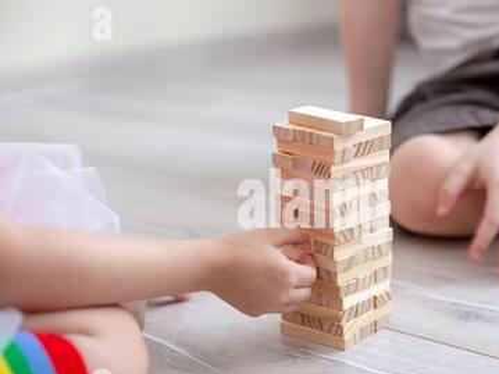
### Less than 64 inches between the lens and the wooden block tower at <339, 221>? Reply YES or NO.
YES

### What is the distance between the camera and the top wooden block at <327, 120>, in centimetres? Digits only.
123.5

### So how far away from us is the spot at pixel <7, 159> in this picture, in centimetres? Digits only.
124.6

